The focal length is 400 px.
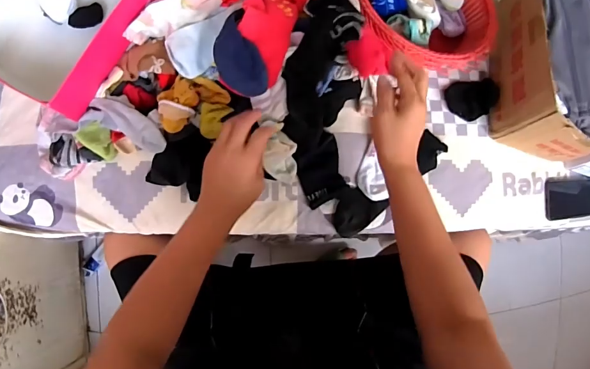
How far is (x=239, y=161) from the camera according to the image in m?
0.475

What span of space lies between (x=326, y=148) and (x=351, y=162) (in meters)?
0.048

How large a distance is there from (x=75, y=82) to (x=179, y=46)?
0.546ft

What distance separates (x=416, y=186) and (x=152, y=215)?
0.416m

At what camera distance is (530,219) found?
2.214 ft

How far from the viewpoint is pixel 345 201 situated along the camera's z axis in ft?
2.068

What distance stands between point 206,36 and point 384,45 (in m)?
0.280

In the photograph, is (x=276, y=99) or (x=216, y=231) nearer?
(x=216, y=231)

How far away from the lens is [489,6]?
0.619 meters

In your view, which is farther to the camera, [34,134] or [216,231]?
[34,134]

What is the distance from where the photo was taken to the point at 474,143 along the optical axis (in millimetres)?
670

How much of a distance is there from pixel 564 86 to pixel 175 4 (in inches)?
24.16

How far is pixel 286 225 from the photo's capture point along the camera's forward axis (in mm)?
635

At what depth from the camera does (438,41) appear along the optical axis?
2.273 feet

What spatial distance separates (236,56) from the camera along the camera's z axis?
1.714 ft

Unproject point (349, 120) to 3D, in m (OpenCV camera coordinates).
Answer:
(0.091, -0.105, 0.645)

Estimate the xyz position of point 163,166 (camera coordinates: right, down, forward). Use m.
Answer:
(-0.204, -0.027, 0.592)

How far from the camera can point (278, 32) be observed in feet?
1.819

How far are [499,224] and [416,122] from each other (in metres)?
0.369

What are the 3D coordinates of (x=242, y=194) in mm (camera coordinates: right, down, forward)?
(-64, 12, 477)
